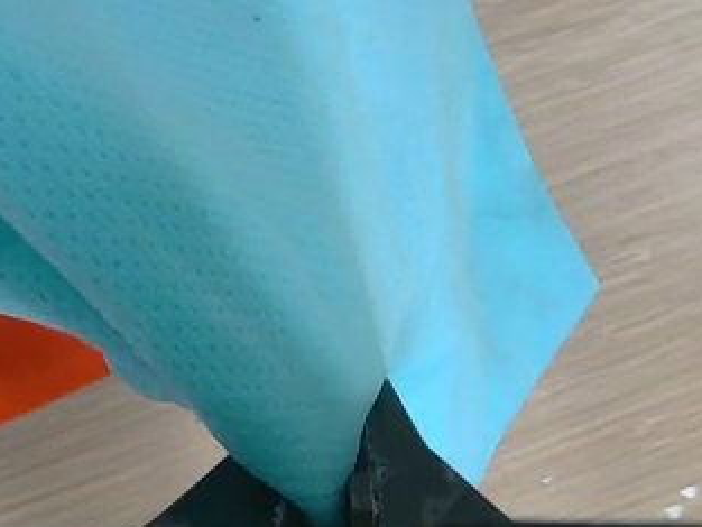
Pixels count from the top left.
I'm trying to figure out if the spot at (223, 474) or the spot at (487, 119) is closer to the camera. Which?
That's the spot at (223, 474).
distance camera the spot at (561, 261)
I'd say 29.9 cm.
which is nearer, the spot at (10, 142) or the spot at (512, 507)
The nearer one is the spot at (10, 142).
